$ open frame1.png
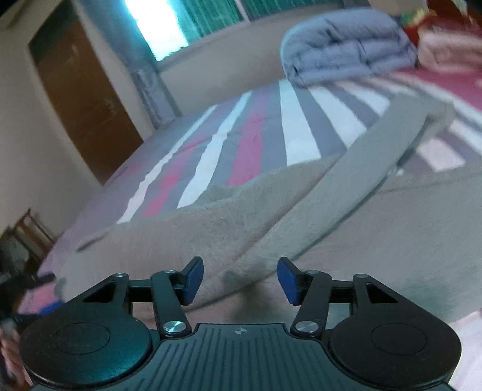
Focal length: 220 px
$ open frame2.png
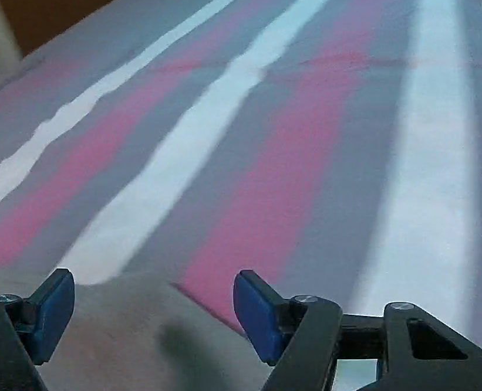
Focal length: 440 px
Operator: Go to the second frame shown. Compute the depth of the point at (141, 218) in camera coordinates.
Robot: 23.6 cm
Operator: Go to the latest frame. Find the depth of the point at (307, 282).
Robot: 17.6 cm
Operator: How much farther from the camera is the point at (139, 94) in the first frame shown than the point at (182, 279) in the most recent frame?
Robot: 122.4 cm
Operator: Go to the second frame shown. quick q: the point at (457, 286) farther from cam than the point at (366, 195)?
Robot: no
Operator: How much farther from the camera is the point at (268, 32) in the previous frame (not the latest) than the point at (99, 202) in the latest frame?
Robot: 90.4 cm
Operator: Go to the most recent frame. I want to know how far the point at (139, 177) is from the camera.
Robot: 27.0 cm
